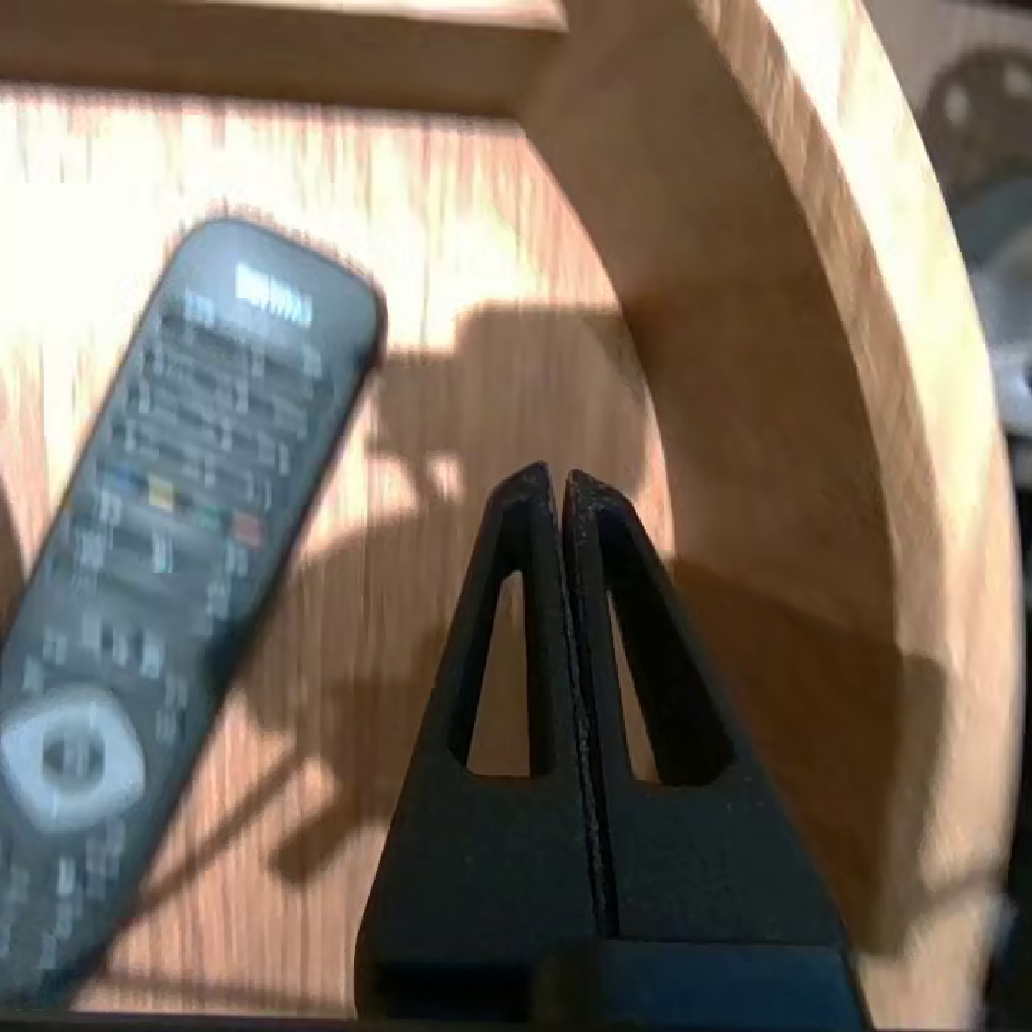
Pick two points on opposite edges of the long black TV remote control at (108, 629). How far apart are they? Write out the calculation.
True size ~ 5.5 cm
Edge pixels: (25, 592), (228, 682)
Size in pixels = sqrt((228 - 25)**2 + (682 - 592)**2) = 222 px
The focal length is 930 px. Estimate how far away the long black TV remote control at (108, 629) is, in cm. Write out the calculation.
Depth = focal length * true size / size in pixels = 930 * 5.5 / 222 = 23.0 cm
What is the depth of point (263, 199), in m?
0.23
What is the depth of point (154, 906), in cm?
25.3
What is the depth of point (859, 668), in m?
0.16
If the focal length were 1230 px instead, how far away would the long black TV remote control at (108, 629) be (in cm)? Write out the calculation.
Depth = focal length * true size / size in pixels = 1230 * 5.5 / 222 = 30.5 cm
